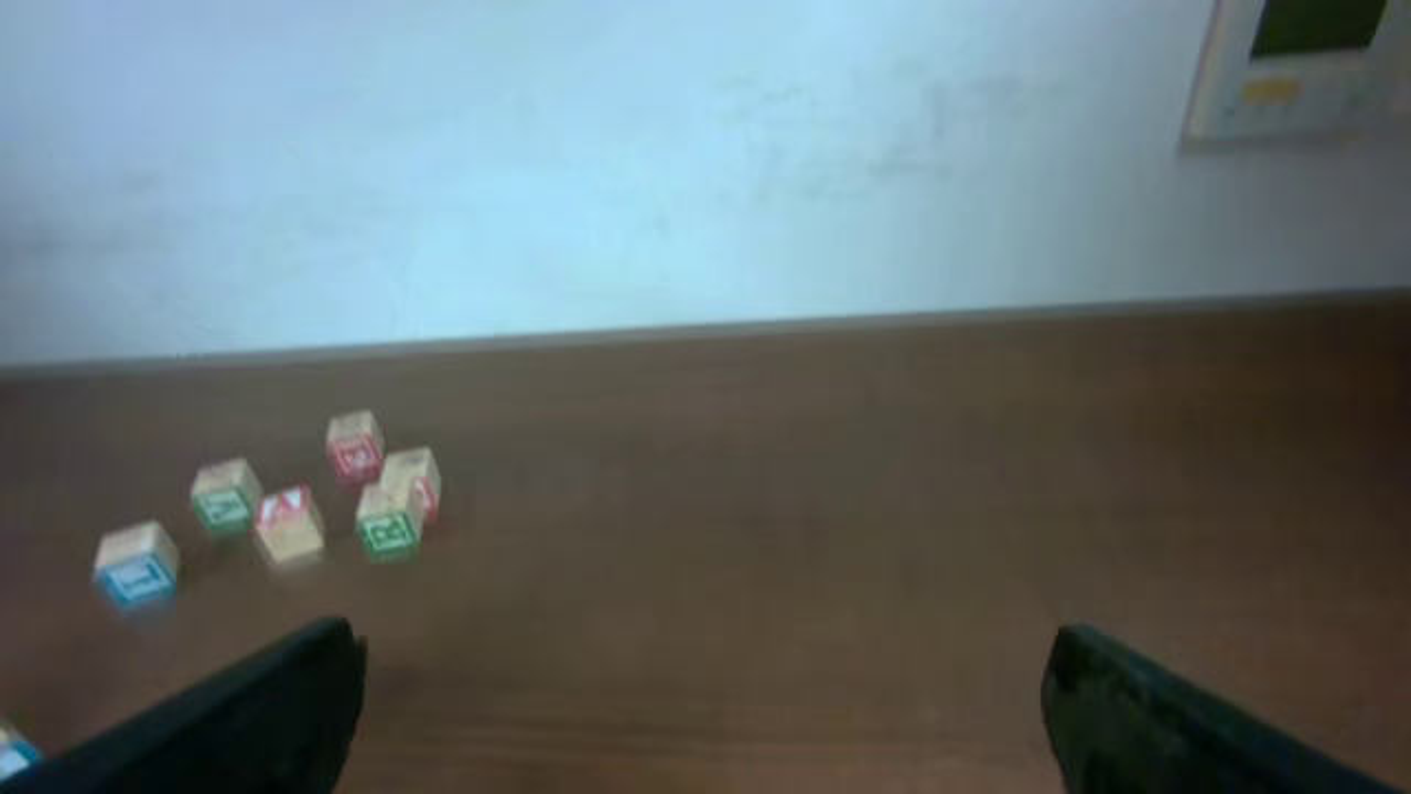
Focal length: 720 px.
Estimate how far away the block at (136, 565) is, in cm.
44.2
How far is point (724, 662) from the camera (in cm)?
35.5
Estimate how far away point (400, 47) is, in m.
0.553
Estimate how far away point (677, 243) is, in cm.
62.8
